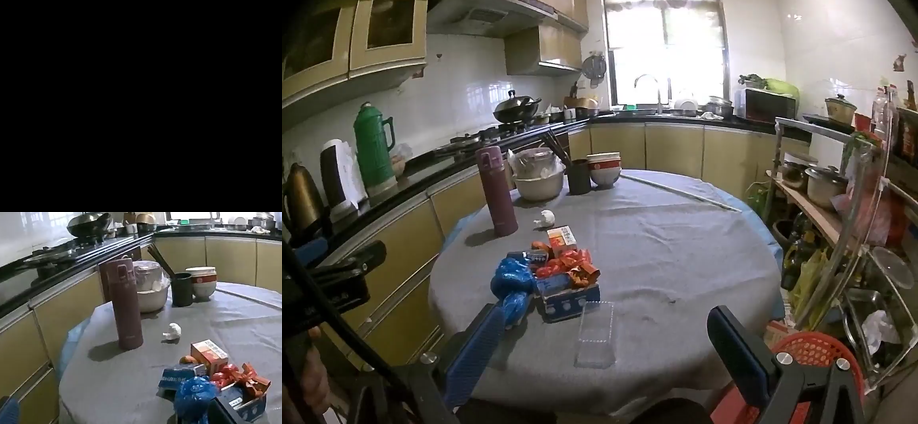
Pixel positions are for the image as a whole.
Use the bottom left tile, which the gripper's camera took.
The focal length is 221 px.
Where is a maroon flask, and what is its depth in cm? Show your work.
Position in the image: (123, 304)
Endpoints: (112, 306), (138, 302)
Apparent span = √((138 - 112)² + (306 - 302)²) = 26 px
Physical span ≈ 6.2 cm
Distance from the camera = focal length · physical span / apparent span = 221 · 6.2 / 26 = 52.7 cm
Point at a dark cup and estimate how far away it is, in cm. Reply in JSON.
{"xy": [181, 289], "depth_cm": 71.6}
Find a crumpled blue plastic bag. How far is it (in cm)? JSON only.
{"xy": [195, 397], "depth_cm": 29.1}
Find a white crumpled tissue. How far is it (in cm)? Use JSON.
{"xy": [172, 332], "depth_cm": 54.6}
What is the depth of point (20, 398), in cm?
63.3
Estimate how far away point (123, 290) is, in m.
0.489
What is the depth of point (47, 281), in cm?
68.8
